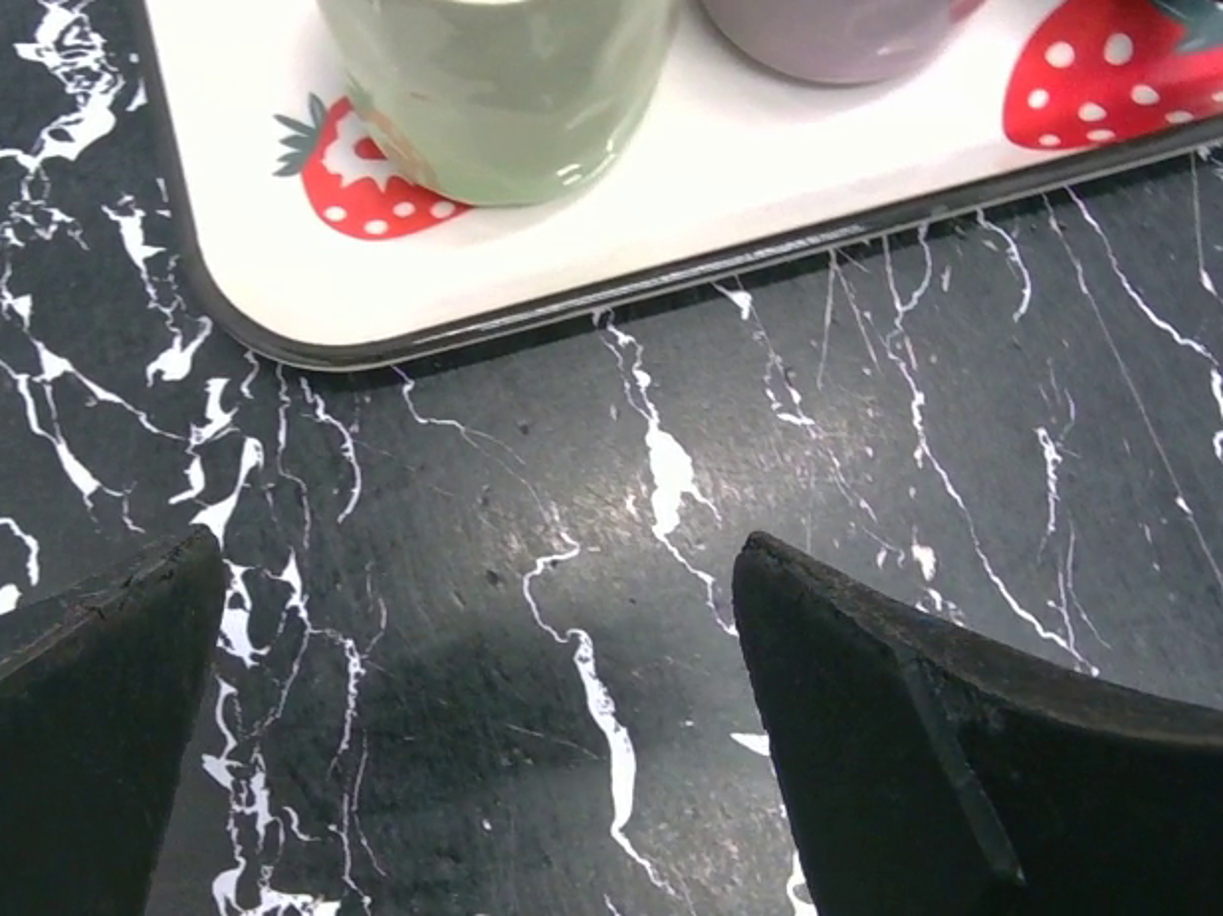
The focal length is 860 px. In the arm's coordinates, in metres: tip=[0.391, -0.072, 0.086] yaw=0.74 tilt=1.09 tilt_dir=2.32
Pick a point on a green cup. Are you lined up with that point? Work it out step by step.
Green cup: at (498, 64)
Going straight down, the gripper lands at: (484, 578)
Gap right in the image ≈ 0.004 m
Gap up in the image ≈ 0.095 m
Image right, in the arm's axes = (cos(yaw), sin(yaw)) = (cos(0.74), sin(0.74)) = (0.738, 0.674)
Image up, in the arm's axes = (-sin(yaw), cos(yaw)) = (-0.674, 0.738)
Move = gap right · image right + gap up · image up = 0.004 · (0.738, 0.674) + 0.095 · (-0.674, 0.738) = (-0.061, 0.073) m
Target = tip + move = (0.391, -0.072) + (-0.061, 0.073) = (0.330, 0.001) m
Length of the move = √((-0.061)² + 0.073²) = 0.095 m
Lined up (within 0.02 m)? 0.095 ≥ 0.02, so no
